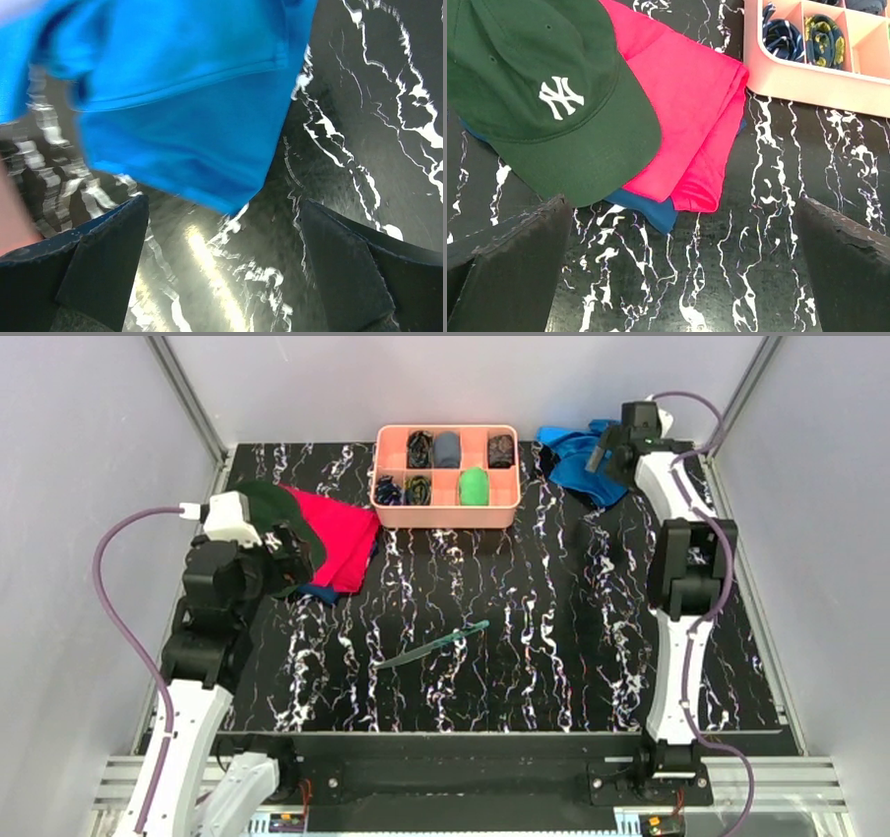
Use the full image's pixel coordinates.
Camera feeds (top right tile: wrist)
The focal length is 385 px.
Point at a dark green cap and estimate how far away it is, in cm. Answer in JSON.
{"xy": [532, 75], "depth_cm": 33.5}
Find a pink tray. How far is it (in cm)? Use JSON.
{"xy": [847, 94], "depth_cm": 46.5}
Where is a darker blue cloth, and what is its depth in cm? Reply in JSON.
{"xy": [645, 210], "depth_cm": 38.1}
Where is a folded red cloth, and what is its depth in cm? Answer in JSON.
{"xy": [680, 114], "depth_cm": 42.0}
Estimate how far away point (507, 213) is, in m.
0.376
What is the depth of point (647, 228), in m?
0.397
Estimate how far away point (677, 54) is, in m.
0.443
